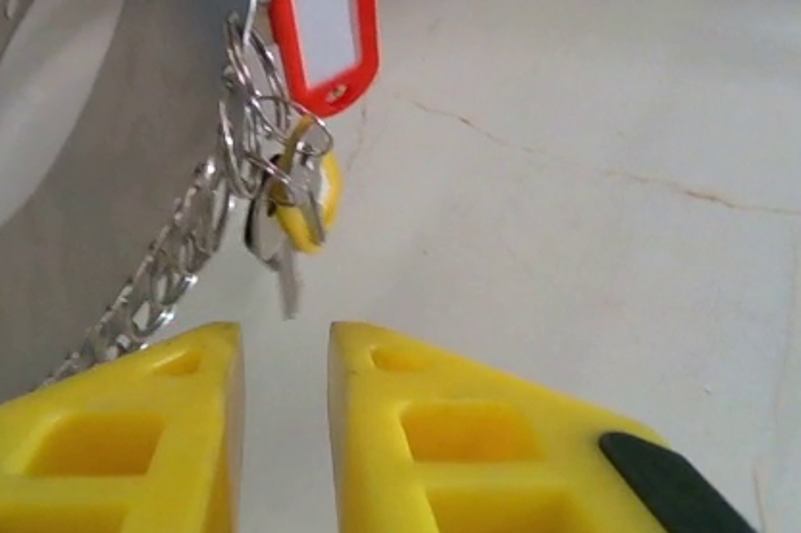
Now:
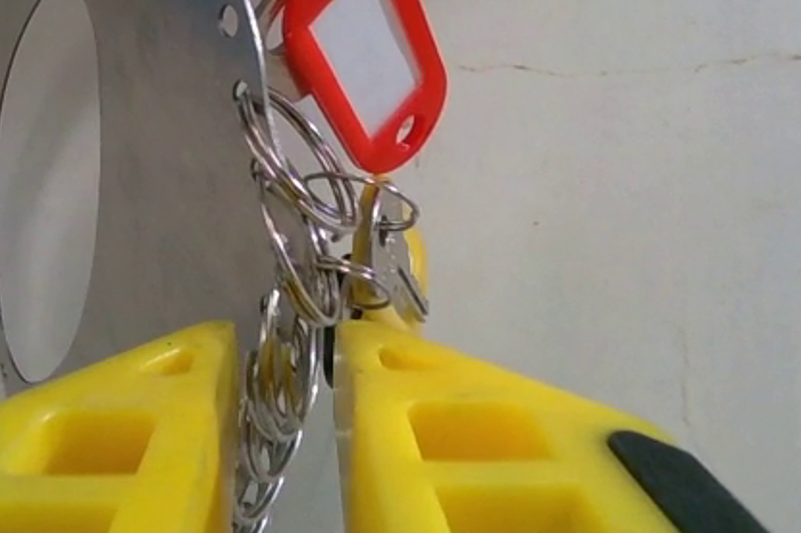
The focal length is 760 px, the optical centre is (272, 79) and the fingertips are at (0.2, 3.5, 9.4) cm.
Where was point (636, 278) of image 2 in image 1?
[486, 324]
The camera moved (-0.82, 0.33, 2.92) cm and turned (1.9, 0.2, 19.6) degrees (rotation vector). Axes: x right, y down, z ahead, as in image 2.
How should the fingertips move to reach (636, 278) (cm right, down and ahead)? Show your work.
In image 1: (486, 324)
Lens distortion: small
Without the rotation = (486, 324) rotated by (-1.9, -0.2, -19.6) degrees = (560, 265)
Disparity in x = 560 - 636 = -76 px
Pixels from centre = 560 - 272 = 288 px
Depth = (focal length * move right - pixels from centre * move ahead) / disparity = (760 * (-0.82) - 288 * 2.92) / (-76) = (-623.2 - 840.96) / (-76) = -1464.16 / (-76) = 19.3 cm
Right of the camera = (x - centre x) * depth / focal length = (636 - 272) * 19.3 / 760 = 9.2 cm
Down from the camera = (y - centre y) * depth / focal length = (278 - 79) * 19.3 / 760 = 5.1 cm
Offset = (right, down, depth) - fingertips = (9.2, 5.1, 19.3) - (0.2, 3.5, 9.4) = (9.0, 1.6, 9.9) cm
Between the fingers? no
